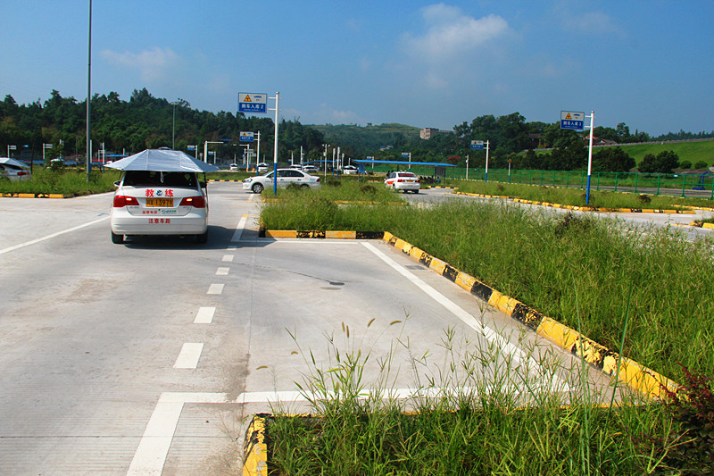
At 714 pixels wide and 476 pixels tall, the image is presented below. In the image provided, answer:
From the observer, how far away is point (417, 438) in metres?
3.21

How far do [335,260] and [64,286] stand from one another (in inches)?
184

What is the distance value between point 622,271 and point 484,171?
62977 millimetres

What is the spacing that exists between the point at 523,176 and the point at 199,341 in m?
60.3

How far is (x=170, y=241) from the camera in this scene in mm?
12797

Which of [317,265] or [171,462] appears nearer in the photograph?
[171,462]

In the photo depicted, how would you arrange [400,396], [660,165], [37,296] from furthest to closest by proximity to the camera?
1. [660,165]
2. [37,296]
3. [400,396]

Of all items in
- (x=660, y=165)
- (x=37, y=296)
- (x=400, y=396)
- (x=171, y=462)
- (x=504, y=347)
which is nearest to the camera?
(x=171, y=462)

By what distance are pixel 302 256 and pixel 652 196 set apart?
3074 cm

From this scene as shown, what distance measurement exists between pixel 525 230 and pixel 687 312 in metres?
4.64

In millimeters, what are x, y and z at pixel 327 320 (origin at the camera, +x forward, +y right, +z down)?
(6617, -329, 931)

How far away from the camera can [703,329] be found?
4.93 m

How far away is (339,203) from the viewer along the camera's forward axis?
2252cm

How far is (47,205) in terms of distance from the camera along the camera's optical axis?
20484 millimetres

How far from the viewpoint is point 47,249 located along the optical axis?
36.7 feet

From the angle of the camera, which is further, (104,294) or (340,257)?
(340,257)

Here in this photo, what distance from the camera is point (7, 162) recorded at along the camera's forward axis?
3092 cm

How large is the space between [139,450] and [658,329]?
4277mm

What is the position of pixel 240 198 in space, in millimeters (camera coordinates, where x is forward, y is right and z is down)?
(28969, -5784, -1950)

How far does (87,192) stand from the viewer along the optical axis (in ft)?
88.9

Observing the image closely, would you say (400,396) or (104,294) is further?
(104,294)

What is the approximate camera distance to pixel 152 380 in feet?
15.4

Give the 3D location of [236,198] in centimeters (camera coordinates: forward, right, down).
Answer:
(2880, -597, -194)
